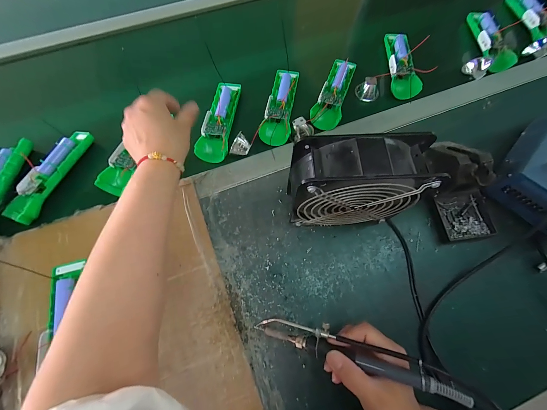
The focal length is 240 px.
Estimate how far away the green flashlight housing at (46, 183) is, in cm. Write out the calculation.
Edges: (79, 131), (13, 220)
Physical span ≈ 17.4 cm
Span in pixels = √((79 - 13)² + (220 - 131)²) = 111 px
Depth = focal length × physical span / span in pixels = 240 × 17.4 / 111 = 37.6 cm
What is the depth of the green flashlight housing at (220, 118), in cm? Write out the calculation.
Edges: (225, 83), (208, 163)
Physical span ≈ 14.3 cm
Span in pixels = √((225 - 208)² + (163 - 83)²) = 82 px
Depth = focal length × physical span / span in pixels = 240 × 14.3 / 82 = 41.9 cm
